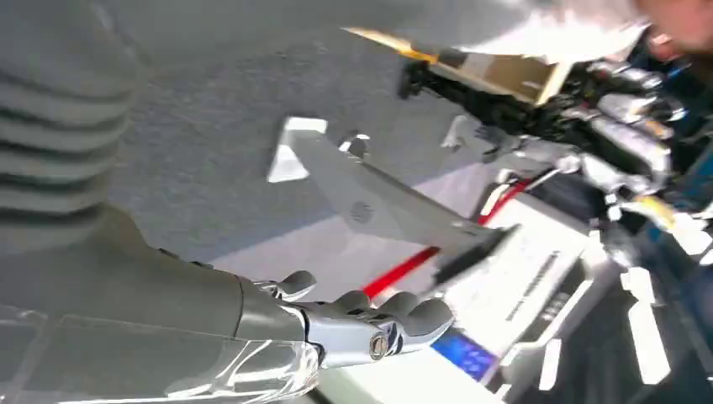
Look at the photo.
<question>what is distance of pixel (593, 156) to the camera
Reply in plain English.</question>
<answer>The distance between the lens and pixel (593, 156) is 181.8 cm.</answer>
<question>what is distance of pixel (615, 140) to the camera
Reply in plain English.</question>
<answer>The distance between the lens and pixel (615, 140) is 182.3 cm.</answer>
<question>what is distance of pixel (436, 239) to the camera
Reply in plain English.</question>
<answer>The distance between the lens and pixel (436, 239) is 151.4 cm.</answer>
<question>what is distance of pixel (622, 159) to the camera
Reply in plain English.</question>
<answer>The distance between the lens and pixel (622, 159) is 178.2 cm.</answer>
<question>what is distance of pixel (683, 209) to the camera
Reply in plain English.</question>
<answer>The distance between the lens and pixel (683, 209) is 175.8 cm.</answer>
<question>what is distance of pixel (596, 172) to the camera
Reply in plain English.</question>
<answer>The distance between the lens and pixel (596, 172) is 179.8 cm.</answer>
